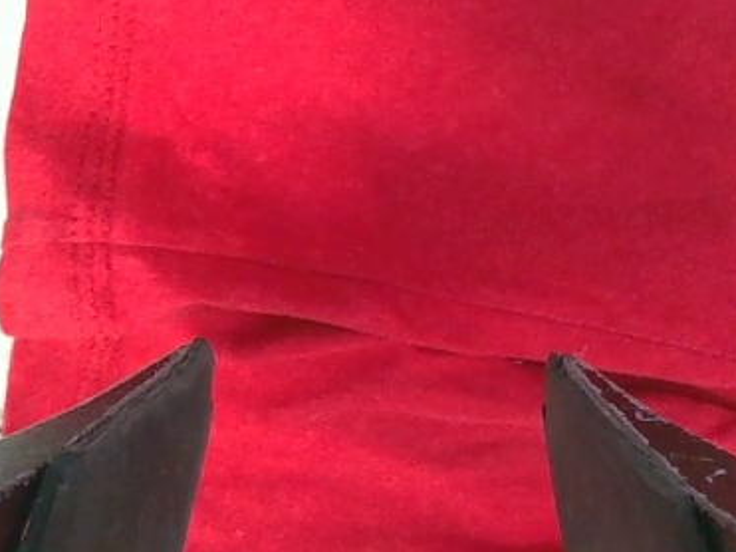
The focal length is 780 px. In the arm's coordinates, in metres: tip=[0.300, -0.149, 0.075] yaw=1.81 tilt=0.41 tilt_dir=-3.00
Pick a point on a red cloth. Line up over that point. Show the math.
Red cloth: at (381, 122)
Going straight down, the gripper lands at: (377, 237)
Error right in the picture ≈ 0.002 m
Error up in the picture ≈ 0.030 m
Picture right, in the arm's axes = (cos(yaw), sin(yaw)) = (cos(1.81), sin(1.81)) = (-0.237, 0.972)
Picture up, in the arm's axes = (-sin(yaw), cos(yaw)) = (-0.972, -0.237)
Move = error right * picture right + error up * picture up = 0.002 * (-0.237, 0.972) + 0.030 * (-0.972, -0.237) = (-0.030, -0.005) m
Target = tip + move = (0.300, -0.149) + (-0.030, -0.005) = (0.270, -0.154) m
Distance to move = sqrt((-0.030)^2 + (-0.005)^2) = 0.030 m
Lined up already (within 0.02 m)? 0.030 >= 0.02, so no
